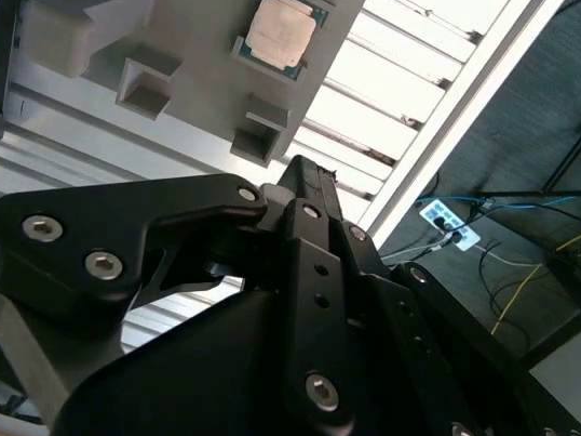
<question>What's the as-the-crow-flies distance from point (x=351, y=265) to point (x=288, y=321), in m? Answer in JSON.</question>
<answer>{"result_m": 0.041}</answer>
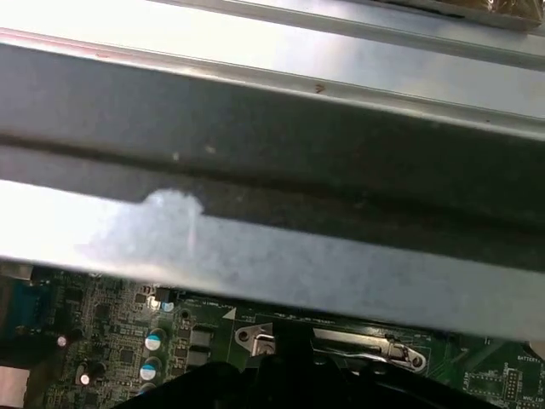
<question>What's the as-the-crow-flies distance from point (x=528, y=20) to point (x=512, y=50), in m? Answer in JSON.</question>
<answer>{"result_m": 0.017}</answer>
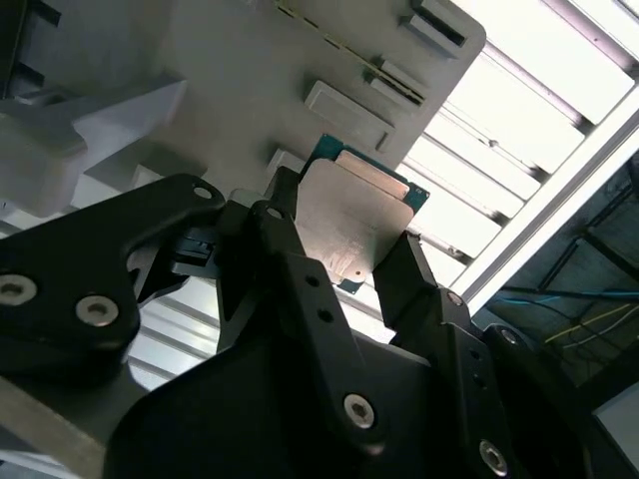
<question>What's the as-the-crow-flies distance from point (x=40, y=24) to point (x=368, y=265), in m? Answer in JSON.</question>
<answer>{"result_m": 0.239}</answer>
